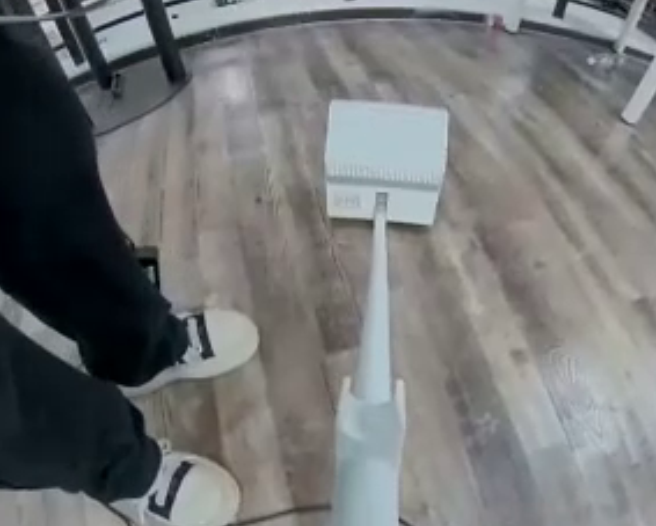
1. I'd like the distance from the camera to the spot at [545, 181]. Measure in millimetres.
924
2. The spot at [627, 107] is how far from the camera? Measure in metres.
1.226
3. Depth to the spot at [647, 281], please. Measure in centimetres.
71.2
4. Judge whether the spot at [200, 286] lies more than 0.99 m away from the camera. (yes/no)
no
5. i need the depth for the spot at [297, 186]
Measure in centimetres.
90.2
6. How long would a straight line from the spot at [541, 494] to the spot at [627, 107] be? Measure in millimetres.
1615
